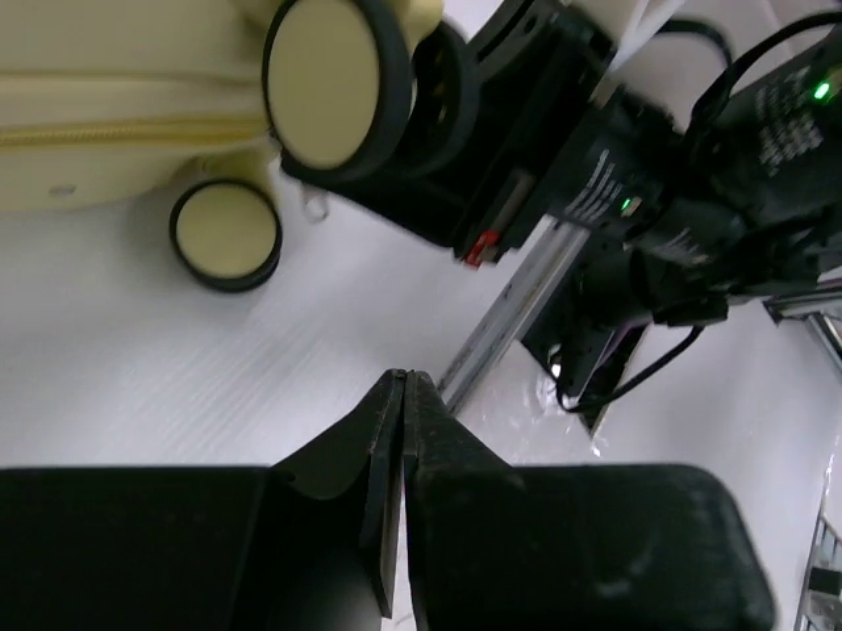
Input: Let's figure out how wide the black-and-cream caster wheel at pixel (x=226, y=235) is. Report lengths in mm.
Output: That'd be about 58 mm.
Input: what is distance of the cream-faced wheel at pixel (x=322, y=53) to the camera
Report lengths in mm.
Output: It's 129 mm away.
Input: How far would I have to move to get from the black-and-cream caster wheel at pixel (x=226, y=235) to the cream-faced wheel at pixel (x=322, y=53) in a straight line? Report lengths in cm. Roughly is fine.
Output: Straight line: 17 cm.
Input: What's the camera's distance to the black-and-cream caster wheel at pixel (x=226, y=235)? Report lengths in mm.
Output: Estimated at 279 mm.
